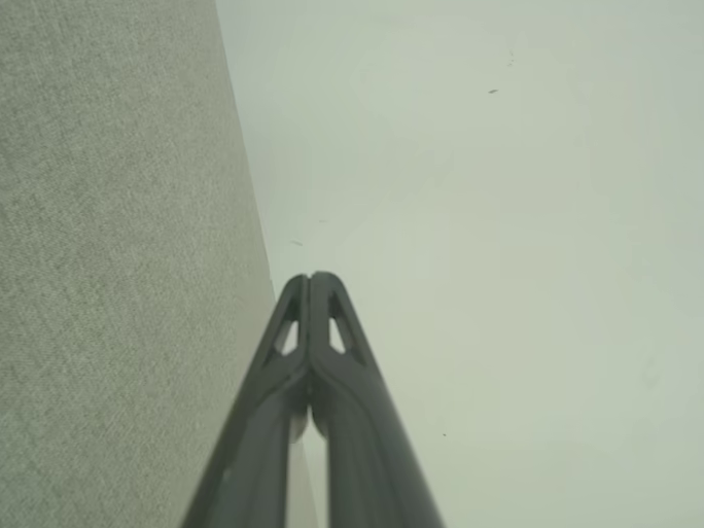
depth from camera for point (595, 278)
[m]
roughly 0.581 m
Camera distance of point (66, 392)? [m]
roughly 0.182 m
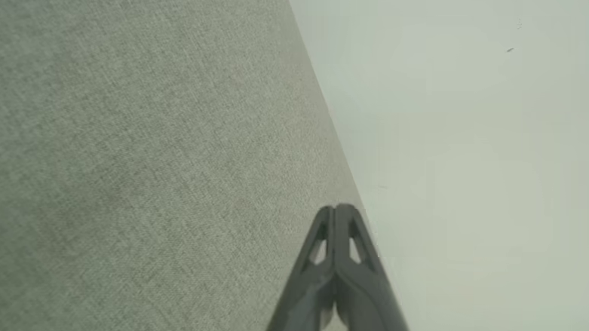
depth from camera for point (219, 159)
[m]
roughly 0.223 m
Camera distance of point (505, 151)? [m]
roughly 0.460 m
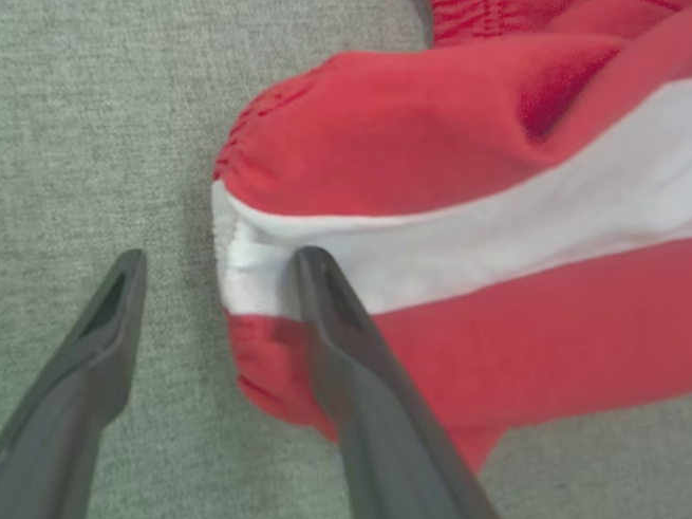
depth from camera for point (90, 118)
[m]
roughly 0.106 m
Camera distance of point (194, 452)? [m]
roughly 0.106 m
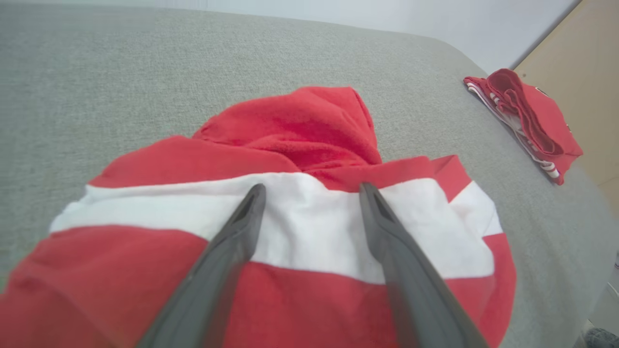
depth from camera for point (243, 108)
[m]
roughly 0.118 m
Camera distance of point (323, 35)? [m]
roughly 0.295 m
